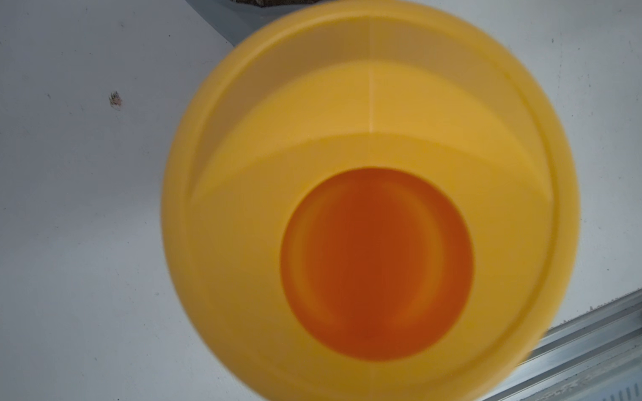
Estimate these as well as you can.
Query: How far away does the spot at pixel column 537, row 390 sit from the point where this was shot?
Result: 0.291 metres
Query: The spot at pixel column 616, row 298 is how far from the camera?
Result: 0.292 metres
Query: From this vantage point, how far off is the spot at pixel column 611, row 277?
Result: 0.290 metres
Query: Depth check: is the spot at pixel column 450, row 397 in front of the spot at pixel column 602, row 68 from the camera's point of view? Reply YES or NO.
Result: YES
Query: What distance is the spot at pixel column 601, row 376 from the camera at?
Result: 0.290 metres
